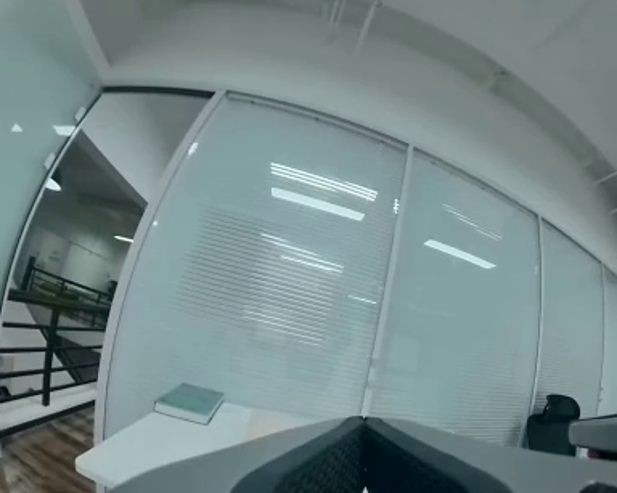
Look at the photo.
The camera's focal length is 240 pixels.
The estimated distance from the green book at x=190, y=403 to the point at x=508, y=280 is one hundred sixty-four centimetres.
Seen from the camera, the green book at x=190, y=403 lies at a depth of sixty-four centimetres.
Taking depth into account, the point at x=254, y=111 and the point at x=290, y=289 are one hundred centimetres apart.
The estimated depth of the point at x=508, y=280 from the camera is one hundred eleven centimetres.
